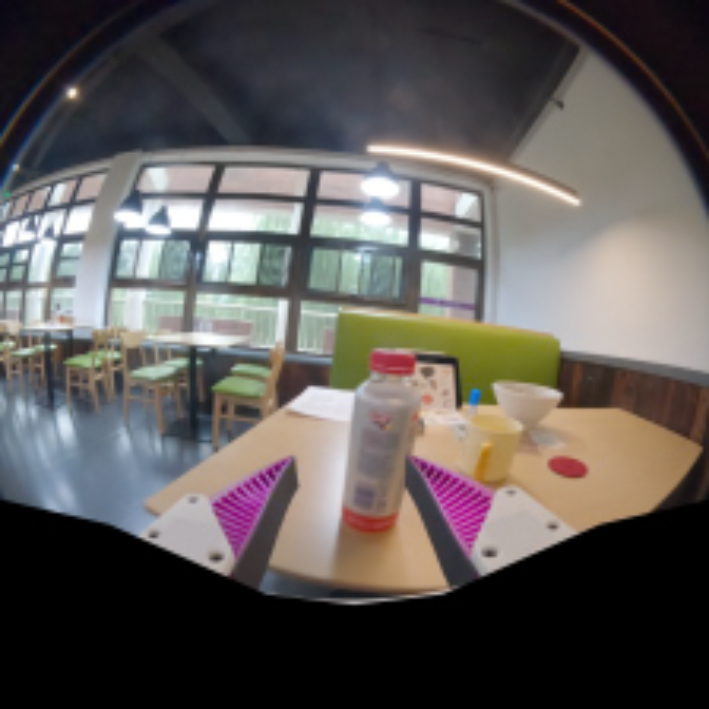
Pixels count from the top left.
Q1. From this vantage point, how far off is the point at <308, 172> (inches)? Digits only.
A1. 116.0

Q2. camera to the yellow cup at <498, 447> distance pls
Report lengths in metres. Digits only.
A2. 0.352

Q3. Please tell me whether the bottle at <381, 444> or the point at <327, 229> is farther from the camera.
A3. point at <327, 229>

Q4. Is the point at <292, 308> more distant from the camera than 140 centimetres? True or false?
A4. True

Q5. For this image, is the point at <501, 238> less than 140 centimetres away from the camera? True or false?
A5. False

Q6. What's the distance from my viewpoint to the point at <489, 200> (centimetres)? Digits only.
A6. 299.4

